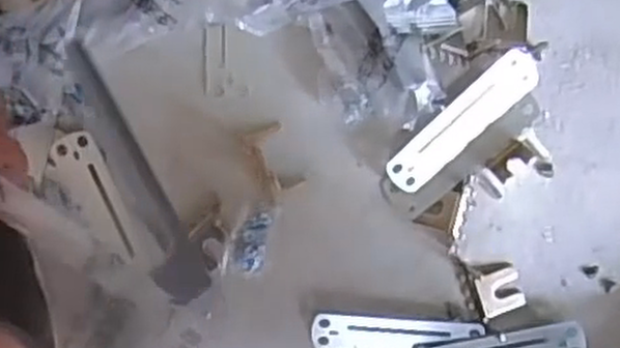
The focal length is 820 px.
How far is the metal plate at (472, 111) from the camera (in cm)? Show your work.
Opposite edges: (393, 185), (534, 57)
True span ≈ 10.4 cm
Span in the image = √((534 - 393)² + (185 - 57)²) = 190 px
Distance = focal length × true span / span in the image = 820 × 10.4 / 190 = 44.9 cm
